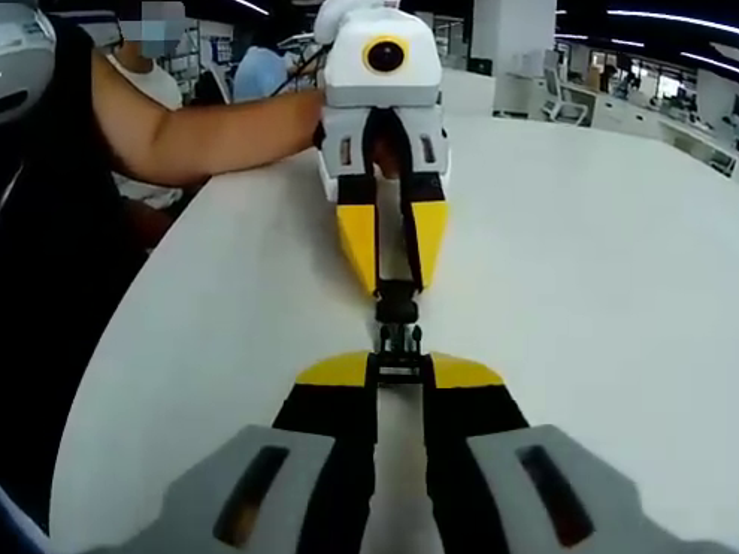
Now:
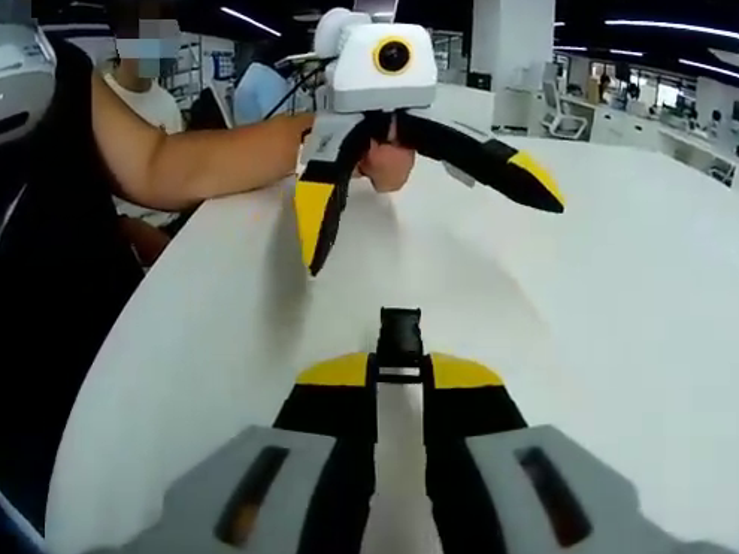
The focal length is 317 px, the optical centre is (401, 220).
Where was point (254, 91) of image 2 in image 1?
[254, 75]
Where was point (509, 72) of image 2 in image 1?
[510, 58]
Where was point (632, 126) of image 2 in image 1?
[633, 115]
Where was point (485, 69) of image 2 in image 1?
[486, 55]
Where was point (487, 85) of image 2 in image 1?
[488, 70]
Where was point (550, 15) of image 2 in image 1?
[552, 3]
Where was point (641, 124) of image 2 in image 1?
[642, 114]
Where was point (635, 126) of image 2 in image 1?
[636, 115]
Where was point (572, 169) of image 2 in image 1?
[579, 153]
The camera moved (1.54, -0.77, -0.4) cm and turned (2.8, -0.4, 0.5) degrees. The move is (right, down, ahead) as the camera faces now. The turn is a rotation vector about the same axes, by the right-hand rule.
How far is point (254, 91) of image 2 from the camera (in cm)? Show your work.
Same point in image 1: (254, 75)
Lens distortion: too large to triangulate
Depth ≈ 141.2 cm
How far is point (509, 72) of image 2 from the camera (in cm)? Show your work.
Same point in image 1: (510, 58)
Lens distortion: too large to triangulate
Depth ≈ 411.9 cm
